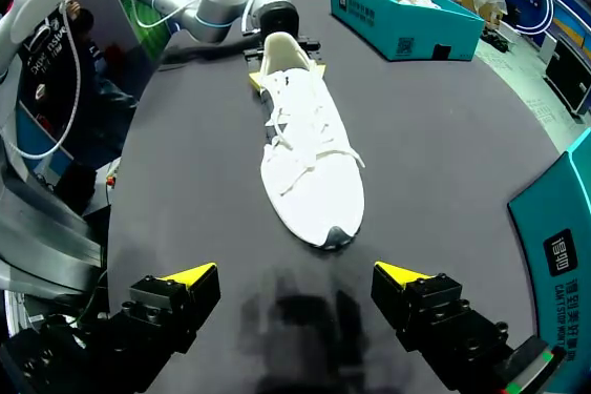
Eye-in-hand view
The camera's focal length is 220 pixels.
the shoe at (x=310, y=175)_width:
3.9 inches
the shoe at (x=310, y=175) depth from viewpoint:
8.3 inches
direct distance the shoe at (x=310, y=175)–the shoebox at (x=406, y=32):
15.2 inches
